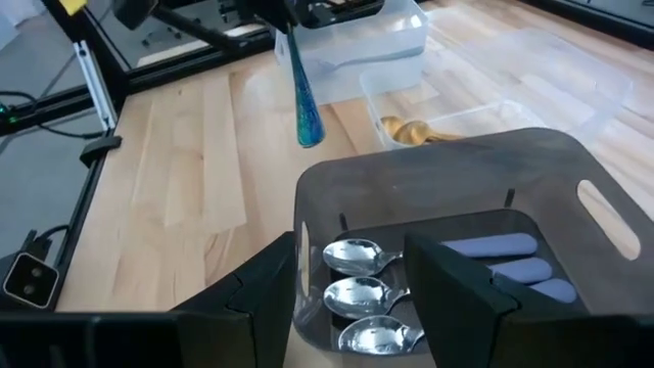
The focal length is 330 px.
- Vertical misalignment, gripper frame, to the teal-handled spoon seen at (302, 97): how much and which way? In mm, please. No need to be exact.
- You need 31 mm up.
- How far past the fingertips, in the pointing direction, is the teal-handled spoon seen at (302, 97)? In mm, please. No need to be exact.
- 148 mm along the approach axis.
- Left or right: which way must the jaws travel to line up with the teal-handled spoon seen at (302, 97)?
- Easy: left.
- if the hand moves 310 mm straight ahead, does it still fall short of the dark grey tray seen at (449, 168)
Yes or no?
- No.
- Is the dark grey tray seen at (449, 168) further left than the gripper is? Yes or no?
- No.
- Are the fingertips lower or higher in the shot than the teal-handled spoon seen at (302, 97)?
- In the shot, the fingertips appear lower than the teal-handled spoon seen at (302, 97).
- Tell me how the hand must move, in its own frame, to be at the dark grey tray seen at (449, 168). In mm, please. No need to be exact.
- It's 87 mm right, 23 mm down and 153 mm forward.
